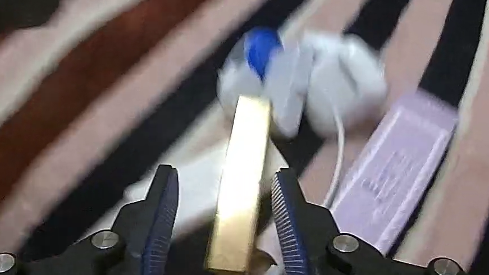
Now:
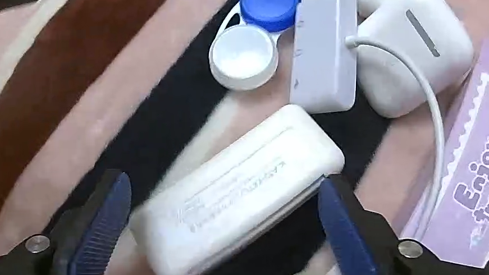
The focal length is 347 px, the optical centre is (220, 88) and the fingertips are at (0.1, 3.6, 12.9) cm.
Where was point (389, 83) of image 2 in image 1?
[324, 113]
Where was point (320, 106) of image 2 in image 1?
[271, 126]
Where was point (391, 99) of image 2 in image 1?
[325, 124]
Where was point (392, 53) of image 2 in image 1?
[327, 91]
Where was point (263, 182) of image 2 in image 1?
[227, 176]
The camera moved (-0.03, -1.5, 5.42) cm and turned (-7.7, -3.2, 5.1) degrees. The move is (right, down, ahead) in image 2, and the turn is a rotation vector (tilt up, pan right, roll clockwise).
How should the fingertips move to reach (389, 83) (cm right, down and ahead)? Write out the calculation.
Same point in image 1: (324, 113)
Lens distortion: too large to triangulate
Depth by eye: about 12.4 cm
Right of the camera: about 6.6 cm
Down from the camera: about -0.2 cm
From the fingertips = (right, down, depth) - fingertips = (6.6, -0.2, 12.4) - (0.1, 3.6, 12.9) = (6.5, -3.8, -0.5) cm
Would the fingertips close on that exact spot? no
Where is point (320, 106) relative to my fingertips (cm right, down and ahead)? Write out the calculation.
Same point in image 1: (271, 126)
Lens distortion: small
Without the rotation = (271, 126) rotated by (7.7, 3.2, -5.1) degrees = (292, 74)
Shift in y = 74 - 106 = -32 px
Pixels from centre = 74 - 88 = -14 px
Depth = (focal length * move down - pixels from centre * move ahead) / shift = (347 * (-1.5) - (-14) * 5.42) / (-32) = (-520.5 - (-75.88)) / (-32) = -444.62 / (-32) = 13.9 cm
Right of the camera = (x - centre x) * depth / focal length = (320 - 220) * 13.9 / 347 = 4.0 cm
Down from the camera = (y - centre y) * depth / focal length = (106 - 88) * 13.9 / 347 = 0.7 cm
From the fingertips = (right, down, depth) - fingertips = (4.0, 0.7, 13.9) - (0.1, 3.6, 12.9) = (3.9, -2.9, 1.0) cm
Would the fingertips close on that exact spot? no
